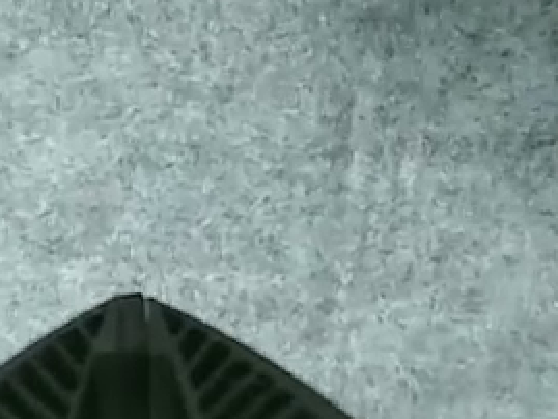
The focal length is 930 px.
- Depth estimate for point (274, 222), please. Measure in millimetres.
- 218 millimetres
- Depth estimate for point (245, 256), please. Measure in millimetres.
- 220 millimetres
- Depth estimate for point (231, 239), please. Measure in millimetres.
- 219 millimetres
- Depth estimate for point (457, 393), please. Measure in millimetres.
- 223 millimetres
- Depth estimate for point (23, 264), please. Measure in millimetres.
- 224 millimetres
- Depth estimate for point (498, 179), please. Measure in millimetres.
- 214 millimetres
